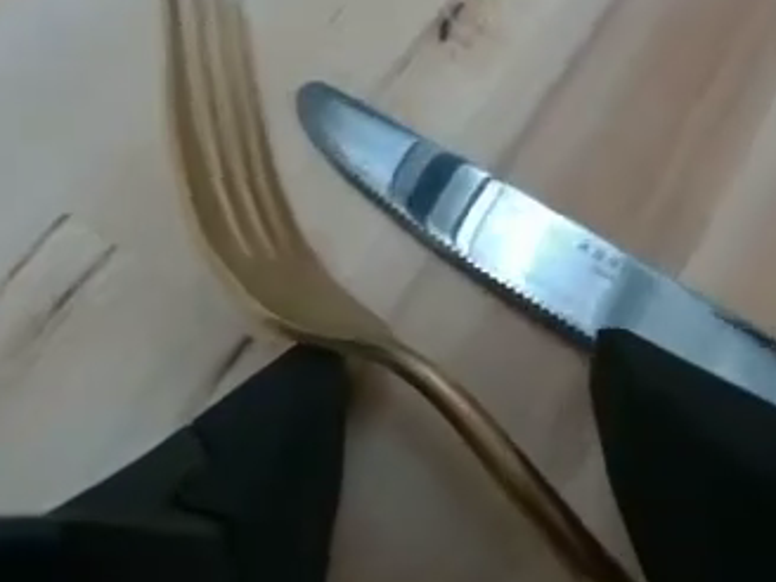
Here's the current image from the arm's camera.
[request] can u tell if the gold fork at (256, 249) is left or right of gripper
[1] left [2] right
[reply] 1
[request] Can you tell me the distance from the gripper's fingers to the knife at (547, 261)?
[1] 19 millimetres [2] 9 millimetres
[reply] 1
